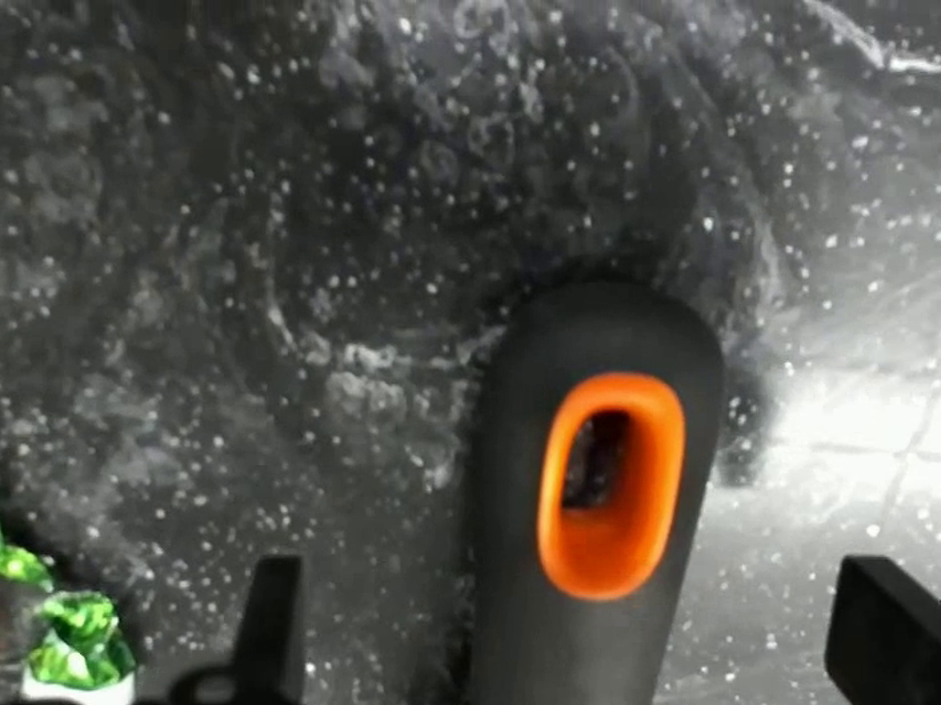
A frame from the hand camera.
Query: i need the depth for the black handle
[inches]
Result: About 6.2 inches.
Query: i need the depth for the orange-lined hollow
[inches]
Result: About 6.2 inches.
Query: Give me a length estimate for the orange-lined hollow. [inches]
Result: About 1.4 inches.
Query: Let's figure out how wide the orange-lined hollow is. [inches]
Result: About 0.8 inches.
